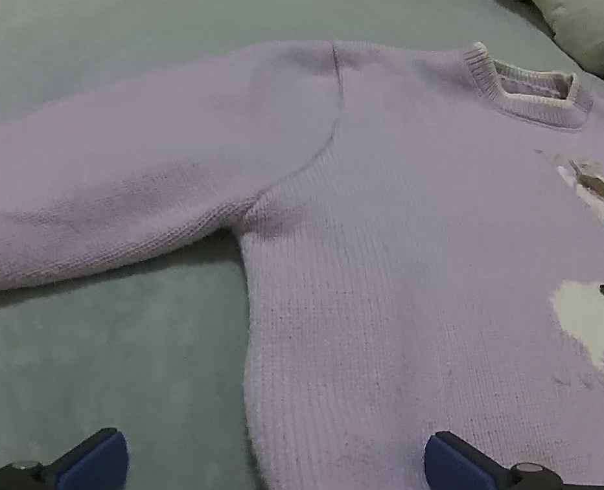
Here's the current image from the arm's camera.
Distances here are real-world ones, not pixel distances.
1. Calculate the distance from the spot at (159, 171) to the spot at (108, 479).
~14.2 centimetres
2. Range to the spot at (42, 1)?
~54.8 centimetres
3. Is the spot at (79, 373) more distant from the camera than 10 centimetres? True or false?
true
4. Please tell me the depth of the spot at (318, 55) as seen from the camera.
~32.9 centimetres
